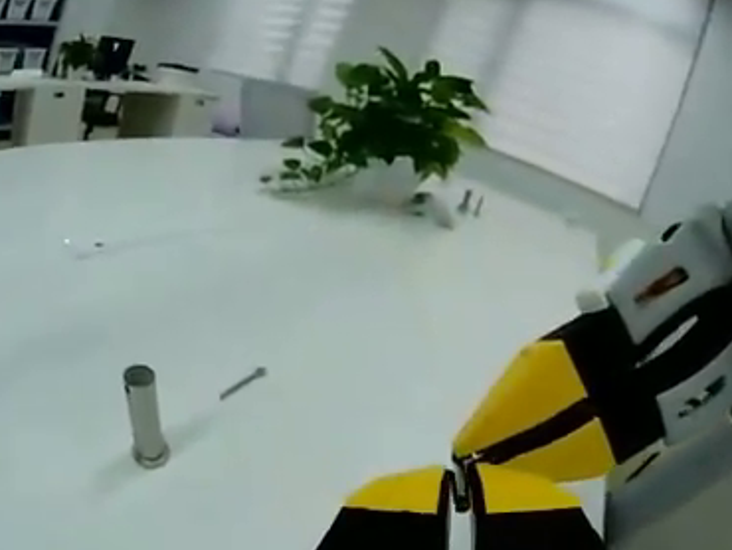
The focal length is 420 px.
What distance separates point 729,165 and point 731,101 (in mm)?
394

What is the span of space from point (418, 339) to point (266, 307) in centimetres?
16.8

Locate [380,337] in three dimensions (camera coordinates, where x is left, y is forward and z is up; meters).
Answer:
(-0.015, 0.439, -0.065)

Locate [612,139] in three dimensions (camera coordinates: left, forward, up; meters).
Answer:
(-1.377, 2.011, 0.804)

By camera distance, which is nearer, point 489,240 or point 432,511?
point 432,511

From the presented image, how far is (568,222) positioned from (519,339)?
1459 mm

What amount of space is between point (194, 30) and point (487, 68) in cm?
332.6

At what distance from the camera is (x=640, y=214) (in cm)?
200.1

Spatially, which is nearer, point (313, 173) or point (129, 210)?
point (129, 210)

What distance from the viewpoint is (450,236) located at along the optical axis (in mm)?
900

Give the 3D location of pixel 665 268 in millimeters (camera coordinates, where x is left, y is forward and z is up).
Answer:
(-99, 114, 3)

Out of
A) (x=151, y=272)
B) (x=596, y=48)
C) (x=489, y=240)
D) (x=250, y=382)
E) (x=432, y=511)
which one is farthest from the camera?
(x=596, y=48)

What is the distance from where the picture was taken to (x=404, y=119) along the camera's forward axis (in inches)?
31.43

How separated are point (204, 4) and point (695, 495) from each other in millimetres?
5070

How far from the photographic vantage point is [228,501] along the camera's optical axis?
0.215m

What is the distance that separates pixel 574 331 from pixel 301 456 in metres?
0.213

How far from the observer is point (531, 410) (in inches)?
4.55

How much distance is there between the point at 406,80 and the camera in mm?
900

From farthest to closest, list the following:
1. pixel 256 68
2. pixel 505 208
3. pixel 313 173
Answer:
pixel 256 68 → pixel 505 208 → pixel 313 173

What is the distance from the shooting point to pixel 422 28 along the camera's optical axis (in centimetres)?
249.5

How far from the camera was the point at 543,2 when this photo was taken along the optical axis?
2.048 m

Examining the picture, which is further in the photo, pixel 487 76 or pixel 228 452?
pixel 487 76

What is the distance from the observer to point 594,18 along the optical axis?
1.905 m
